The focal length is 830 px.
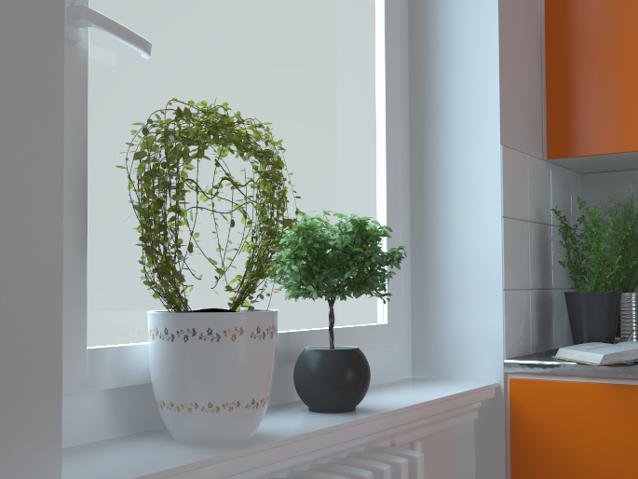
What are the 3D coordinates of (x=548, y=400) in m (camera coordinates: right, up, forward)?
(0.56, -0.40, 2.01)

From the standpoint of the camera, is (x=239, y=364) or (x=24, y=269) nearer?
(x=24, y=269)

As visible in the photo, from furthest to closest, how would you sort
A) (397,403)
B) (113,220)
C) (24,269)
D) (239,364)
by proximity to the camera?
(397,403) → (113,220) → (239,364) → (24,269)

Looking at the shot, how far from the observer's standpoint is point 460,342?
215 centimetres

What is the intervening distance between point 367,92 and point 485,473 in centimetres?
101

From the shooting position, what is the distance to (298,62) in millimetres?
1826

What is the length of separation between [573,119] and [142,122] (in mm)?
1355

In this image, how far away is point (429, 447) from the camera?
6.26 ft

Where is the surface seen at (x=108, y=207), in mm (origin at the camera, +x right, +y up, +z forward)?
(-345, 53, 1372)

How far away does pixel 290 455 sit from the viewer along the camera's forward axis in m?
1.37

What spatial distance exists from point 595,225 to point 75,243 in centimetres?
145

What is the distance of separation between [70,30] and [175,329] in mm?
489

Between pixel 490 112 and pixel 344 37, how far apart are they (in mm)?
437

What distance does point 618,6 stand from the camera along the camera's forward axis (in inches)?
88.9

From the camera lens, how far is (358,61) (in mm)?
2032

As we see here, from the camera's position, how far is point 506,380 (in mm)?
2084

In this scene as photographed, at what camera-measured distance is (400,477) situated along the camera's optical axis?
1531mm

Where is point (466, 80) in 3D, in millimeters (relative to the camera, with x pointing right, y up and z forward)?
(389, 419, 2172)

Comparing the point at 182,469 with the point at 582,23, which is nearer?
the point at 182,469

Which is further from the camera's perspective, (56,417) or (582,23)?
(582,23)

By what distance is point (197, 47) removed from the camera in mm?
1564

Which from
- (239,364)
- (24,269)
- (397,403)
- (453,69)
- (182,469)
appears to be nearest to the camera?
(24,269)

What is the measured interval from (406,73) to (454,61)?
0.46 feet
